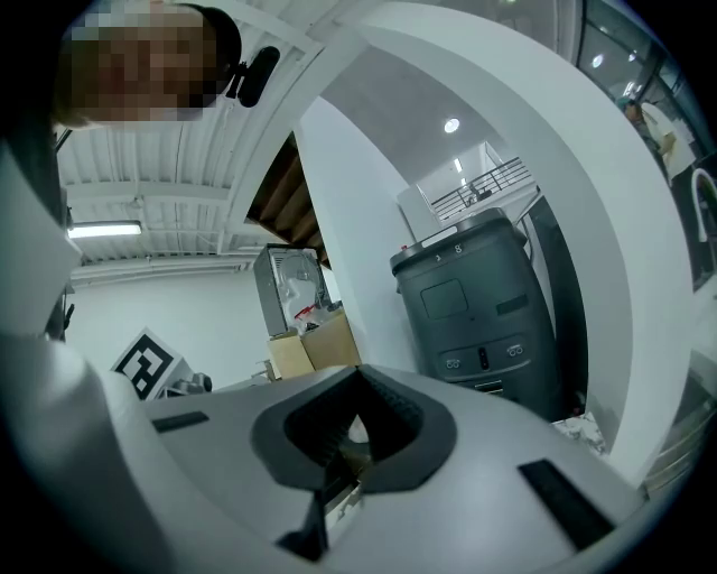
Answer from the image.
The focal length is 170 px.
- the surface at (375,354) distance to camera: 72 cm.
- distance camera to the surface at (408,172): 456 cm.
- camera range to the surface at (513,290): 45 cm.
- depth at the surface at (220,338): 239 cm.
